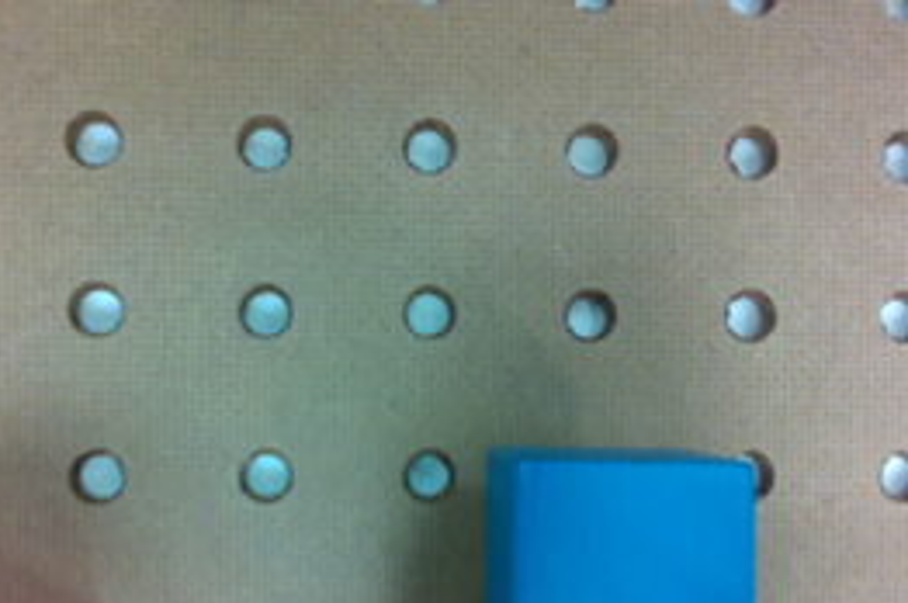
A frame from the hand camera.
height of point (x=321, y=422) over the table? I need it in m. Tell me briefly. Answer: Its height is 0.000m.
